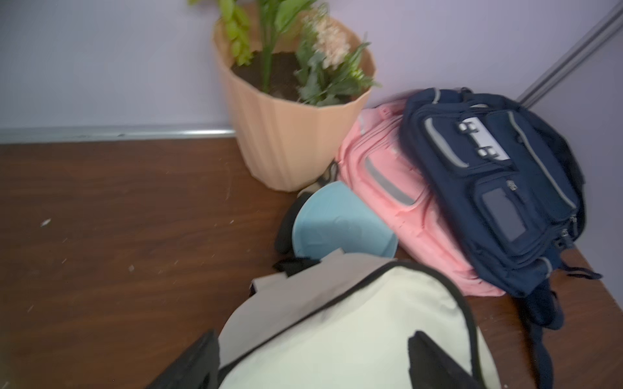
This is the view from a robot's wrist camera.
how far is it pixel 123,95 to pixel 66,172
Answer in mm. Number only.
139
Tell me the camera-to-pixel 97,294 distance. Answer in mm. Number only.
268
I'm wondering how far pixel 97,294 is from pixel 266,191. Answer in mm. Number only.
249
